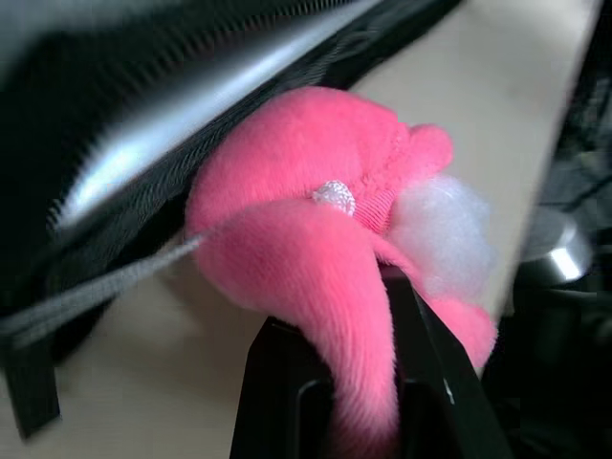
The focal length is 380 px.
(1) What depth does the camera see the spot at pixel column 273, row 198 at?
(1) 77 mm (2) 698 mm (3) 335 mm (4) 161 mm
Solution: 1
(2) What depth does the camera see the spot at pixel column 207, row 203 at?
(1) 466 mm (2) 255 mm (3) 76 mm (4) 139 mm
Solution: 3
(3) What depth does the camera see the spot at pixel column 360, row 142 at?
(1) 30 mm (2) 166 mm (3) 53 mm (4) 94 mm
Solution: 4
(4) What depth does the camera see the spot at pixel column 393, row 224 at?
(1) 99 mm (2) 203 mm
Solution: 1
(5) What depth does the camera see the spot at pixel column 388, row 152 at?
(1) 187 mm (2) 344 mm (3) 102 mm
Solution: 3
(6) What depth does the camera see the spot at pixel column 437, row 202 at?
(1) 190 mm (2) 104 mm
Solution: 2
